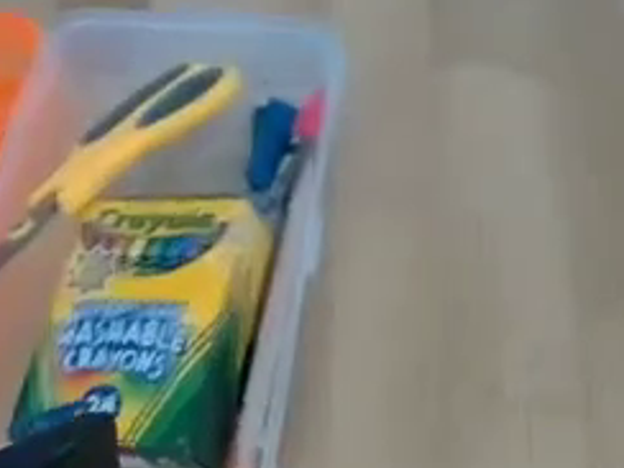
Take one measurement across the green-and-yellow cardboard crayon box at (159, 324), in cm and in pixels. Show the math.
Actual span ≈ 7.4 cm
Endpoints: (54, 296), (247, 348)
Apparent span = sqrt((247 - 54)^2 + (348 - 296)^2) = 200 px
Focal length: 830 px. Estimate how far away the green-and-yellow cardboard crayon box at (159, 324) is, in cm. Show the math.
Depth = focal length * actual span / apparent span = 830 * 7.4 / 200 = 30.7 cm
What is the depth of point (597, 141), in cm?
36.3
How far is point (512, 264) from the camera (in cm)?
33.9
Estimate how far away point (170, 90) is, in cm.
35.1
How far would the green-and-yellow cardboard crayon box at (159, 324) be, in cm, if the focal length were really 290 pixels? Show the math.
Depth = focal length * actual span / apparent span = 290 * 7.4 / 200 = 10.7 cm
